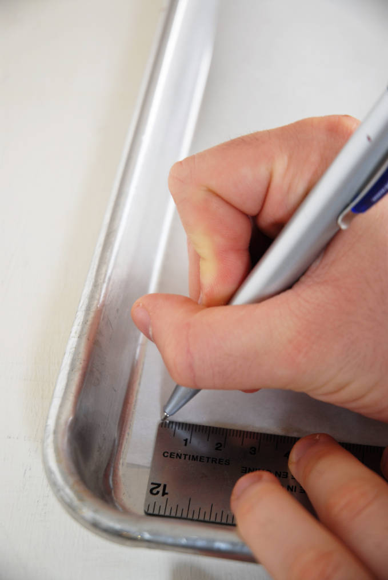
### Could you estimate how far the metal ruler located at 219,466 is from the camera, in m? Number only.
0.167

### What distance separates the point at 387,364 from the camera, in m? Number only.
0.144

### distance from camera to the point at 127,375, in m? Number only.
0.183

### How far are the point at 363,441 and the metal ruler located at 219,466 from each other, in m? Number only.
0.045

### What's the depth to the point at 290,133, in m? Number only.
0.155

